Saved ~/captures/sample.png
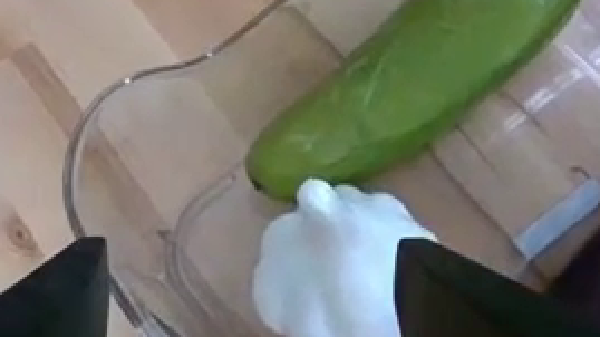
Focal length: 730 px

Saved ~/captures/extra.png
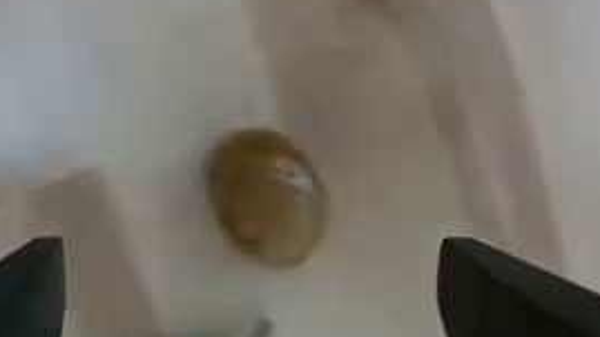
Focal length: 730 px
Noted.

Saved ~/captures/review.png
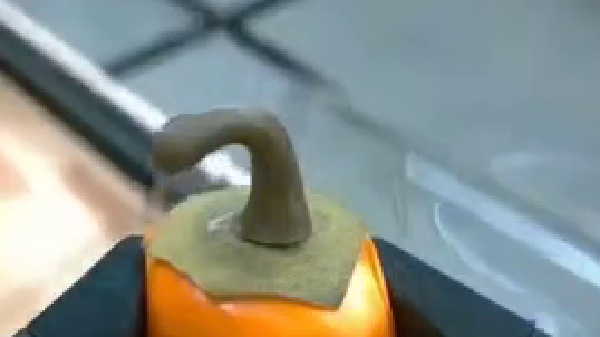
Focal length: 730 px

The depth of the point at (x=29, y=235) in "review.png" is 29.0 cm.
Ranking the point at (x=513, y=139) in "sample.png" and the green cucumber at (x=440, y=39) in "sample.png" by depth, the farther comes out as the point at (x=513, y=139) in "sample.png".
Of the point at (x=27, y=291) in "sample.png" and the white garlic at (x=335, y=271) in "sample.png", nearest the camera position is the point at (x=27, y=291) in "sample.png".
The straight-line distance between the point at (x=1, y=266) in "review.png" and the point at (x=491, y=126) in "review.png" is 166.3 cm.
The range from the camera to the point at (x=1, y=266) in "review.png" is 27.6 cm.
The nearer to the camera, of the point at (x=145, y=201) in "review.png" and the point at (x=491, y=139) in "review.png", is the point at (x=145, y=201) in "review.png".
